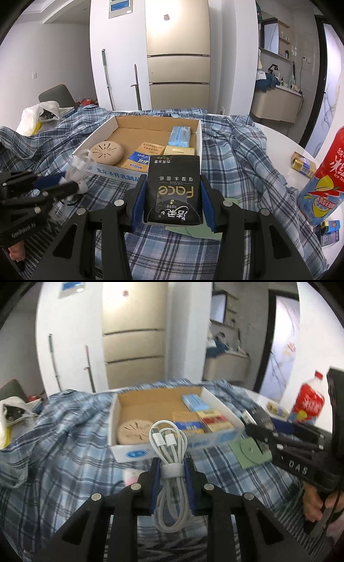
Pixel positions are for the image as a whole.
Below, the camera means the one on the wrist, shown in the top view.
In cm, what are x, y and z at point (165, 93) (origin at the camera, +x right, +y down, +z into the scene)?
(-5.2, -44.0, 108.6)

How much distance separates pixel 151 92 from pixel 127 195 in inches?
44.46

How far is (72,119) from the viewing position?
384mm

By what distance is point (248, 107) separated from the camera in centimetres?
116.5

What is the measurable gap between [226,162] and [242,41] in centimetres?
121.1

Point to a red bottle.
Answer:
(324, 185)

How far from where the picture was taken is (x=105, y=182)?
0.694 feet

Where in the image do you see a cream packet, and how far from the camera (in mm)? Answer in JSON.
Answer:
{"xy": [179, 150], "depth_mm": 245}

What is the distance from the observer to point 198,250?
0.121m

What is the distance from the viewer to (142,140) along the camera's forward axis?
0.311 meters

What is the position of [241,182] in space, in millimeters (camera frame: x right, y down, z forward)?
(122, 68, 201)

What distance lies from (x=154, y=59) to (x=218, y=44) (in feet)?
2.867

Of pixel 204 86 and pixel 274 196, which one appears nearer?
pixel 274 196

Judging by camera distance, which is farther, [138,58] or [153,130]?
[138,58]

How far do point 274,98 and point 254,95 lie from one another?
0.809 feet

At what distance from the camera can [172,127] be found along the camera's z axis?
0.334 metres

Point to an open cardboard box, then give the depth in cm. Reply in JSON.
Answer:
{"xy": [107, 172], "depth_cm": 20.3}

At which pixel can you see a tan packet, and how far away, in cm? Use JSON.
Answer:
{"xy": [151, 148], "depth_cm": 25.7}

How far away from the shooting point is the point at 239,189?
19.2cm

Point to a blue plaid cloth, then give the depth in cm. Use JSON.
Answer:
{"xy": [232, 159], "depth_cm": 24.2}

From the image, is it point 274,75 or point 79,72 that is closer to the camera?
point 274,75

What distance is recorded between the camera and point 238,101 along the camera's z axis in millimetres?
1144

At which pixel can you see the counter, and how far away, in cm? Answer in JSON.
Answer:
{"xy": [279, 140], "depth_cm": 31.3}
